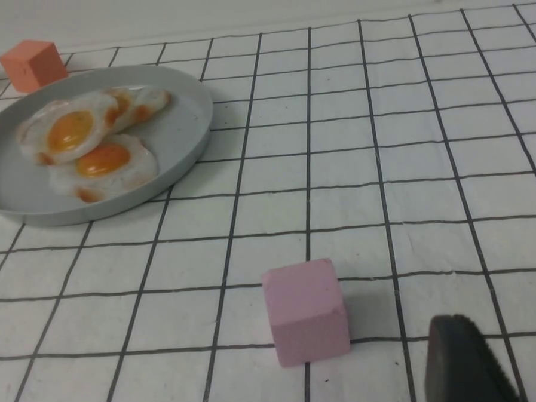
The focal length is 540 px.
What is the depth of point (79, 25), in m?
0.553
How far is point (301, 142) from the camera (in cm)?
39.5
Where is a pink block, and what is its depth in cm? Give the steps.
Location: (302, 288)
Edges: (296, 264), (317, 360)
Apparent size = sqrt((317 - 296)**2 + (360 - 264)**2) = 98 px
True size ~ 4.7 cm
Depth = focal length * true size / apparent size = 540 * 4.7 / 98 = 25.9 cm
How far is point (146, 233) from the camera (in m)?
0.345
